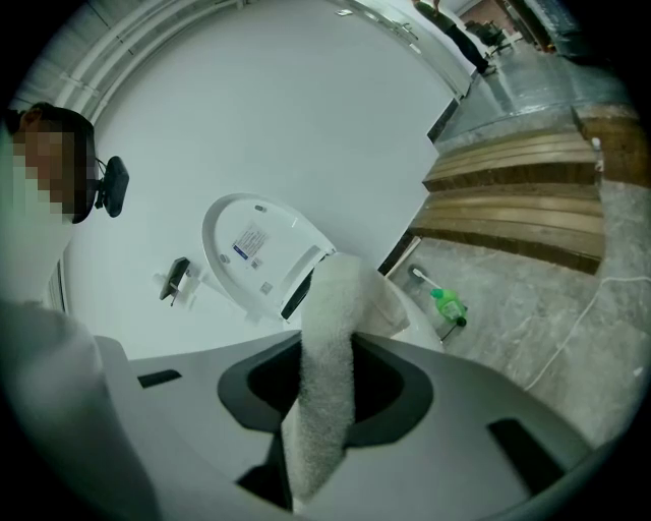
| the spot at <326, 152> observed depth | 76.1 cm |
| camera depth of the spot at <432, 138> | 88.3 cm |
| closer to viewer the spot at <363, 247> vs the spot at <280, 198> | the spot at <280, 198> |
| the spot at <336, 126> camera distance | 74.0 cm |
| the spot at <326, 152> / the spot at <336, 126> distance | 18.7 cm |
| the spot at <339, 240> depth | 87.4 cm |
